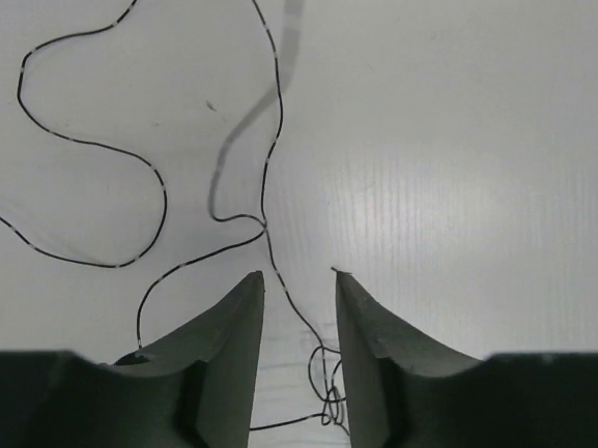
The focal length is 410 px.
1. Tell me the distance from the camera to the surface at (234,435). Report lengths in millimetres. Return JSON.
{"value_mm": 98}
2. Has the surface at (427,70) got more than 150 millimetres of space between it and the camera? Return JSON.
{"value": true}
3. Can you tell how far the surface at (190,50) is from the camera? Report lengths in millimetres. Return JSON.
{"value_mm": 238}
4. Where along the depth axis is the surface at (453,77), counting from the camera? Report lengths in millimetres. Return JSON.
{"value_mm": 243}
5. Give me the range from the camera to the surface at (243,372). Report lengths in millimetres. Return JSON.
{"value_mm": 111}
